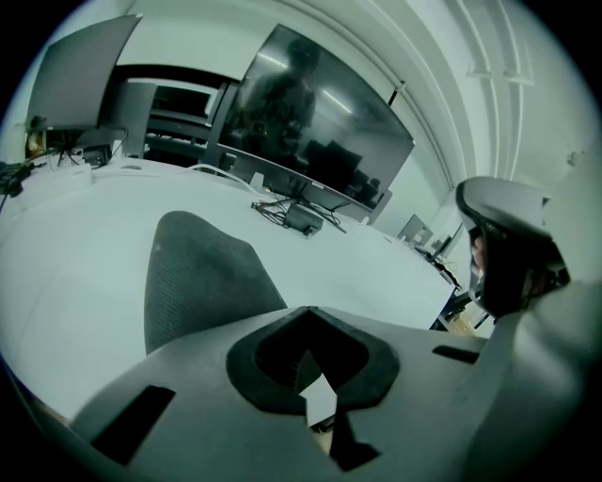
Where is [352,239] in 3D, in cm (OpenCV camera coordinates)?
(17.4, 0.2, 48.6)

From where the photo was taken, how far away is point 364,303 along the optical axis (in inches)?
8.91

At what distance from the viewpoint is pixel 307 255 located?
276 millimetres

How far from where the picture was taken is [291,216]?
31.2cm

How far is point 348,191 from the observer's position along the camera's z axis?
0.479 meters

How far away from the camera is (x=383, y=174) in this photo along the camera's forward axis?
0.475m

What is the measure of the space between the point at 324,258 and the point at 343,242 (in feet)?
0.513

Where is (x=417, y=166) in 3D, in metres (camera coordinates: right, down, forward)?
(1.057, -0.678, 1.018)

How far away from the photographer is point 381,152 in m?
0.412

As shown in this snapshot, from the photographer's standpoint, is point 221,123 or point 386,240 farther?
point 386,240

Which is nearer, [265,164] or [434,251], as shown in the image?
[265,164]

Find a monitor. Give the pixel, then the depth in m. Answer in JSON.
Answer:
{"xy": [320, 133], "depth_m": 0.329}

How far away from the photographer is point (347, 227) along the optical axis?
0.592m

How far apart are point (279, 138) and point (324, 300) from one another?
37.4 cm

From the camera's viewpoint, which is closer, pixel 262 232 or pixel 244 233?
pixel 244 233

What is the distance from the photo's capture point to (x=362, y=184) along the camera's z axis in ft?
1.559

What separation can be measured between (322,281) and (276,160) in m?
0.322

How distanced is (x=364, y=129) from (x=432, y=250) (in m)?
1.580
